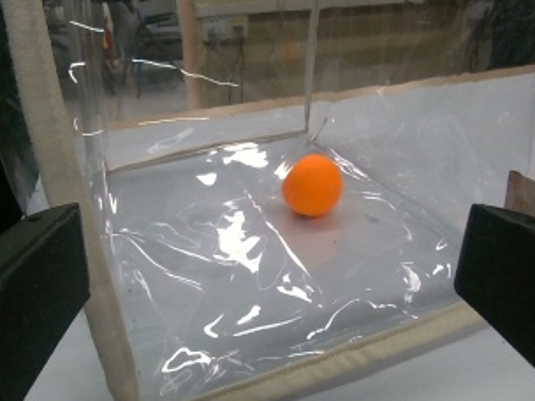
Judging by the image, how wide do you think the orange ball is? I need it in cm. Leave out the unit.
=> 4.0
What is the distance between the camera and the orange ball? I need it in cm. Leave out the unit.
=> 24.5
